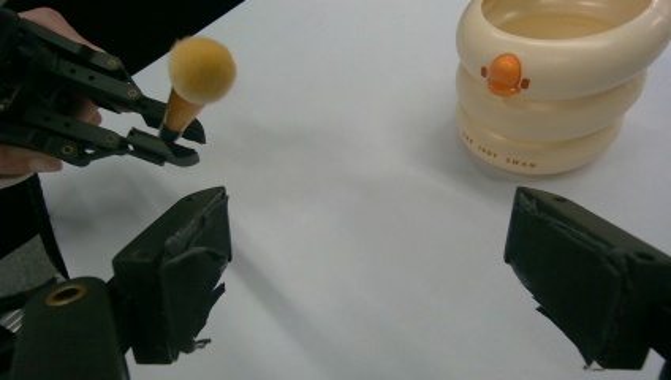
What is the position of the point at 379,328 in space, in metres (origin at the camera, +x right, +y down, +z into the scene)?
(0.026, 0.083, 0.206)

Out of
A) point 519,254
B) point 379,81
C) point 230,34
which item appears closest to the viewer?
point 519,254

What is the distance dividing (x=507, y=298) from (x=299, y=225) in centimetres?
14.7

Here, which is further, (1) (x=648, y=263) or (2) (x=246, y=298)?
(2) (x=246, y=298)

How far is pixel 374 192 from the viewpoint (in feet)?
0.862

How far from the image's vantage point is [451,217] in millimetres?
233

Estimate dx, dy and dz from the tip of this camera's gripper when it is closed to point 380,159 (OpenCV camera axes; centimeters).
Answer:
(2.8, -3.1, 16.8)

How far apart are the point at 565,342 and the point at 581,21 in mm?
193

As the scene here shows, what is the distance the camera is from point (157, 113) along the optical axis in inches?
8.33

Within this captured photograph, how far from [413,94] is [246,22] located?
304 millimetres

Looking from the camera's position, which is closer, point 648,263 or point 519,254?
point 648,263

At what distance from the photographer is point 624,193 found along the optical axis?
210 millimetres

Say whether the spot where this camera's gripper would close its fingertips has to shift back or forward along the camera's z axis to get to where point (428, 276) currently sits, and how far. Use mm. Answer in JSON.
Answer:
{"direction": "forward", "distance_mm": 103}

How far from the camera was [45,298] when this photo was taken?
0.060m

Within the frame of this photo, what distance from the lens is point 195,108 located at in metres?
0.164

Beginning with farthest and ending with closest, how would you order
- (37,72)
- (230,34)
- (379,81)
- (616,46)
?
(230,34) > (379,81) > (37,72) > (616,46)

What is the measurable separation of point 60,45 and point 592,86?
0.289 metres

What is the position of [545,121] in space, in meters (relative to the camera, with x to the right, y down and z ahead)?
(0.116, -0.038, 0.189)

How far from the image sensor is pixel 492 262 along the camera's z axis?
0.687 feet

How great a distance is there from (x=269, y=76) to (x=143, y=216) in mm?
200

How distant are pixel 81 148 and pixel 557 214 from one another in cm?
23.3

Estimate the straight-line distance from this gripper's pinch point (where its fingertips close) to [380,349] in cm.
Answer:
12.3

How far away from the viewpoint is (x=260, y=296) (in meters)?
0.239

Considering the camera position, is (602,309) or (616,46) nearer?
(602,309)

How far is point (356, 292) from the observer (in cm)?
22.2

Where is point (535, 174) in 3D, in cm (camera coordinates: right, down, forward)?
(13.7, -1.0, 23.4)

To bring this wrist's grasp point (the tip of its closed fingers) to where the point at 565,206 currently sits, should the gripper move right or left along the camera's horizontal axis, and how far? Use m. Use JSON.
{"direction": "right", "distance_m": 0.046}
